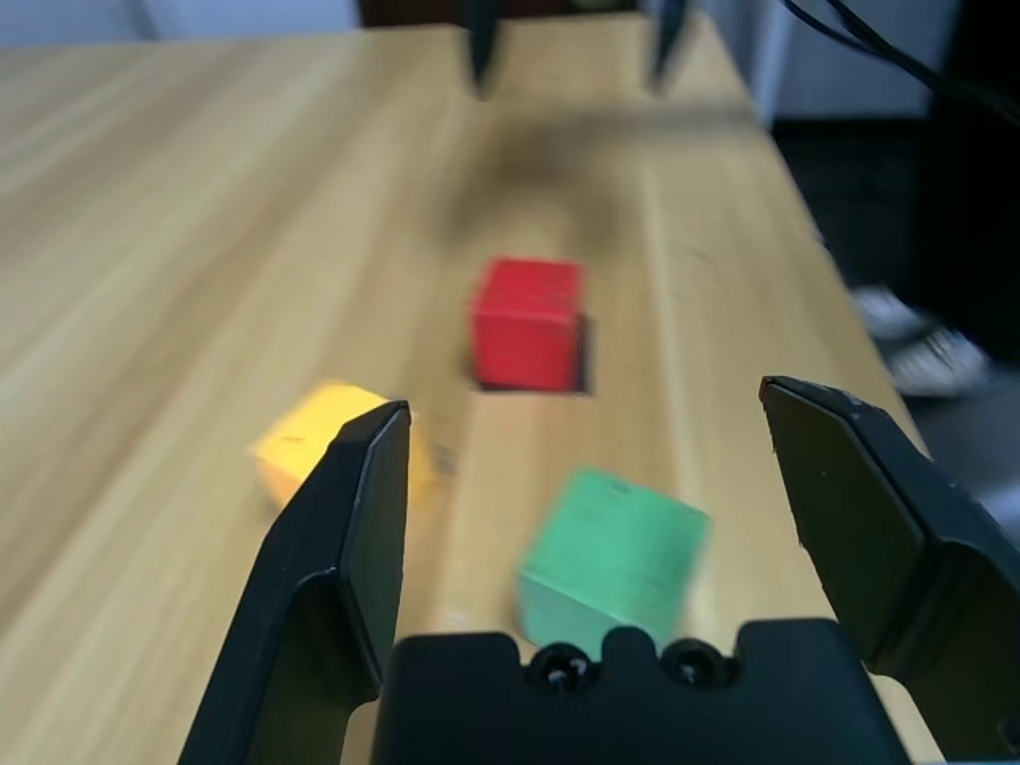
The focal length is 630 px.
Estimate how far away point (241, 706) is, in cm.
6.1
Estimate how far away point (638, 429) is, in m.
0.251
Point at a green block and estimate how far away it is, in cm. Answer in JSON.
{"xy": [611, 561], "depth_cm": 16.4}
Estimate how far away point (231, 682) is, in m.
0.064
